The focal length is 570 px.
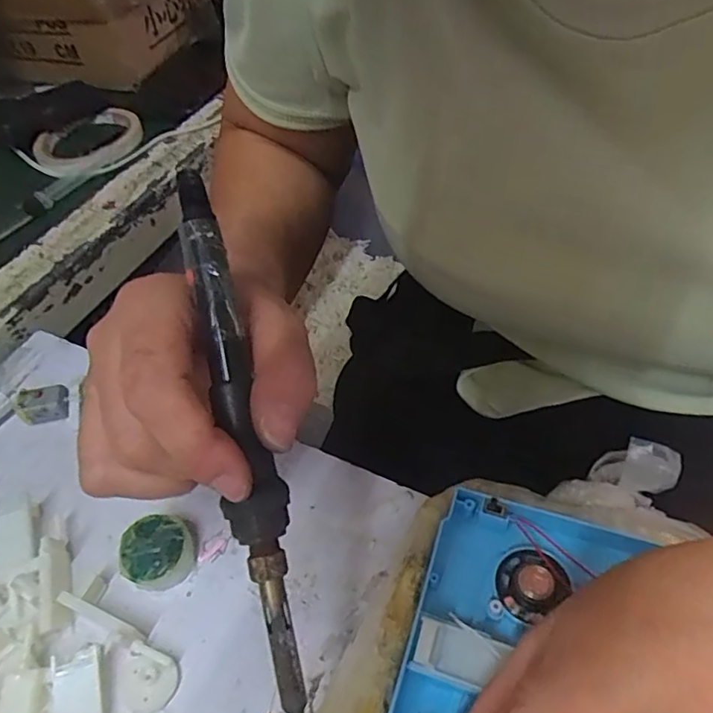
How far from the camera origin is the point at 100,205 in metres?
0.451

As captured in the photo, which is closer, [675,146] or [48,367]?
[675,146]

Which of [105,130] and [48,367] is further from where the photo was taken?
[105,130]

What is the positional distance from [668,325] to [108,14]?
0.579 m

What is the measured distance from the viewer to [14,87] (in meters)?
0.570

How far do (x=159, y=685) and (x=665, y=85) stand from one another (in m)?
0.299

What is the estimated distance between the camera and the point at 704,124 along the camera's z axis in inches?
7.45

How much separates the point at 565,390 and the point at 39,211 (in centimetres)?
43.2

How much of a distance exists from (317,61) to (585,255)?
17.5cm

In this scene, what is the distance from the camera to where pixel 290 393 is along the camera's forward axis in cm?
19.3

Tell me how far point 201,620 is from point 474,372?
0.212 meters

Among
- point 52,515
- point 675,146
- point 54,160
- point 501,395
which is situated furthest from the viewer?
point 54,160

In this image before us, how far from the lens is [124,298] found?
0.207m

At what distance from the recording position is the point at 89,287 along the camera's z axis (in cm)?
43.4

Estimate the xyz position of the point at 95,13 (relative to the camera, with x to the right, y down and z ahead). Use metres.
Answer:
(-0.257, -0.337, 0.562)

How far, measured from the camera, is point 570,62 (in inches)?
7.86

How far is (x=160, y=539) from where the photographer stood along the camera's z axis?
270mm

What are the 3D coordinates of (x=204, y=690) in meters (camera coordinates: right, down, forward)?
(-0.065, 0.143, 0.244)

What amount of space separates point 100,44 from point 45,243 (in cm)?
27.5

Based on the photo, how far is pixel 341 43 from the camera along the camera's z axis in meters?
0.278

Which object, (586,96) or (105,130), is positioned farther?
(105,130)

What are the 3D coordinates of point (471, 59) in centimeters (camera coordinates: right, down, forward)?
(4.4, -11.3, 22.0)

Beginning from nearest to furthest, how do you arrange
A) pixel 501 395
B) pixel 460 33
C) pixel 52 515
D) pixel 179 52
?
pixel 460 33
pixel 52 515
pixel 501 395
pixel 179 52
